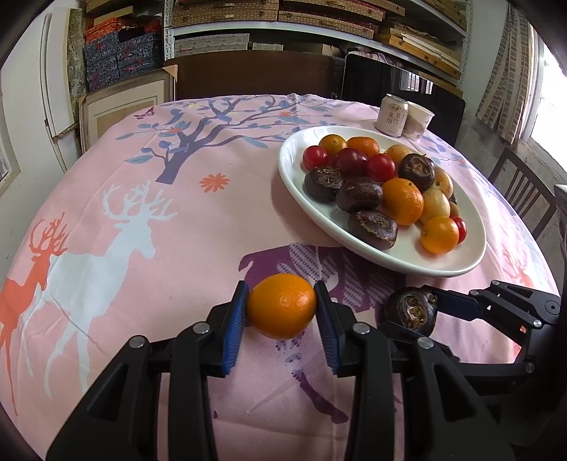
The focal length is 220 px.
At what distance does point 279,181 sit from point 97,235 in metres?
0.197

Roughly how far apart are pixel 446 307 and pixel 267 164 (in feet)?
0.774

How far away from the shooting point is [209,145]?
0.922 feet

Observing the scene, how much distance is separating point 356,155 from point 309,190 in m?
0.066

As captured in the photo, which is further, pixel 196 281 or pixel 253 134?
pixel 253 134

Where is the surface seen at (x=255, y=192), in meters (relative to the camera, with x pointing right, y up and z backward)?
(-0.025, 0.042, -0.215)

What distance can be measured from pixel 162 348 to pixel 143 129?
0.433 m

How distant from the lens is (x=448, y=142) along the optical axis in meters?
1.104

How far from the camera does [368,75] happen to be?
2.796 ft

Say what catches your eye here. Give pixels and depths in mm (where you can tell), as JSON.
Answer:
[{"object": "pink deer-print tablecloth", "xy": [141, 212], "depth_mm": 181}, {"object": "white oval ceramic plate", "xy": [471, 262]}, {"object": "small round orange citrus fruit", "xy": [281, 305], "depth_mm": 98}]

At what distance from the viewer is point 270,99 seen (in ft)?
1.508

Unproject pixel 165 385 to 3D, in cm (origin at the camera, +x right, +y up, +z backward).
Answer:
(-6.7, -8.9, -9.1)

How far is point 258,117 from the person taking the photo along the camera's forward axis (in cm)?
38.6

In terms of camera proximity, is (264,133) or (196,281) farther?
(264,133)

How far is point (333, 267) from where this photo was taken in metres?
0.164

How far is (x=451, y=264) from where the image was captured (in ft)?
0.514

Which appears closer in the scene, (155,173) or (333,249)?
(333,249)

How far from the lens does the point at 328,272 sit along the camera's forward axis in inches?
6.35
